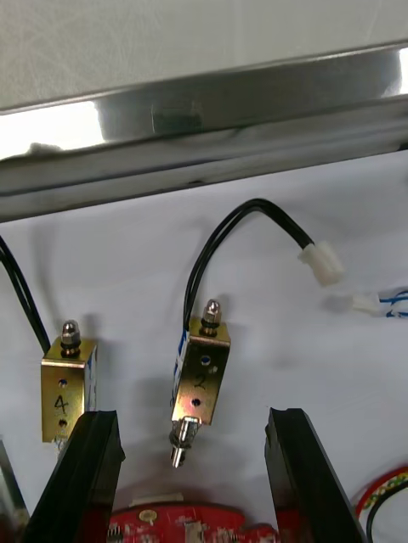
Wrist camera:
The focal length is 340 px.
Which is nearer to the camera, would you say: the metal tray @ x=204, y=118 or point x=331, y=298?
the metal tray @ x=204, y=118

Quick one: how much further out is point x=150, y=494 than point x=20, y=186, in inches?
1.7 inches

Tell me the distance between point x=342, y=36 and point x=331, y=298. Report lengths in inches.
3.2 inches

